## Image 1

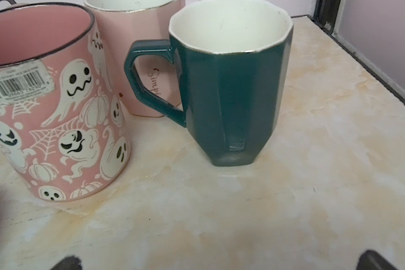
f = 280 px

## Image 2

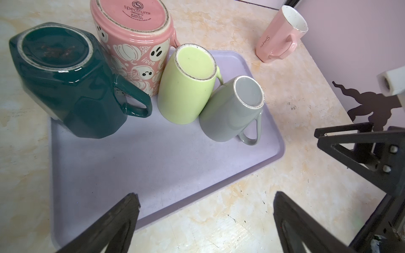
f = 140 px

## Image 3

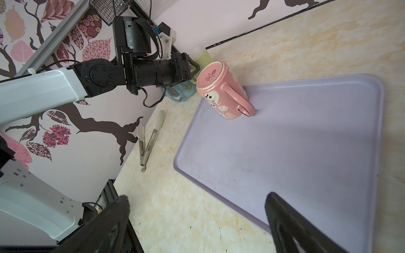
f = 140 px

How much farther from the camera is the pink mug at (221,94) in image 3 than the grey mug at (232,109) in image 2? 4.6 inches.
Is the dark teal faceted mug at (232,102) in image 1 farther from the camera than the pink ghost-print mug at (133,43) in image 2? Yes.
